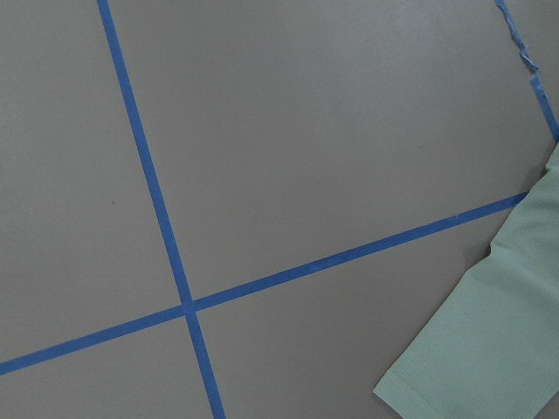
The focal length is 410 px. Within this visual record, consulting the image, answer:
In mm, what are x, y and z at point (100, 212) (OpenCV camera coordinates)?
(-165, 1, 373)

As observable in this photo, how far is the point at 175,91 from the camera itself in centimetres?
39.6

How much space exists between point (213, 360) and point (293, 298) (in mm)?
88

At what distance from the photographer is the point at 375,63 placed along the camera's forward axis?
41.3cm

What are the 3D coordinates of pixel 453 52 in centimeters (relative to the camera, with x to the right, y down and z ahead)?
(18.0, -16.5, 41.9)

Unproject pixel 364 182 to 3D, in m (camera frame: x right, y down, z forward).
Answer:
(0.082, -0.029, 0.392)

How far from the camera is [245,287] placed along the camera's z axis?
37.0 cm

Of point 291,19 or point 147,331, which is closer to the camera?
point 147,331

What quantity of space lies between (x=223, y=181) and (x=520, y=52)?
33.7cm

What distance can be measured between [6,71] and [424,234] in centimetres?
43.2

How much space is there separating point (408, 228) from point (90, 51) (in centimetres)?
35.4

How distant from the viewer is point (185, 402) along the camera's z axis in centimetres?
35.1

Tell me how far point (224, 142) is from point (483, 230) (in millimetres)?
263

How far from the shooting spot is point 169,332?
0.359 metres

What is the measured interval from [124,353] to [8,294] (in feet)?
0.379

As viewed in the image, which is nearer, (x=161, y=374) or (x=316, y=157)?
(x=161, y=374)

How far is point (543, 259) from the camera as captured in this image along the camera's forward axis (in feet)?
1.260

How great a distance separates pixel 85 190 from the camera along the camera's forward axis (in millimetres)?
376

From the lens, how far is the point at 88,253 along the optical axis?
0.367m

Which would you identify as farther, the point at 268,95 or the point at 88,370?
the point at 268,95

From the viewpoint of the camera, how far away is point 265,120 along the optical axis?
0.396 m
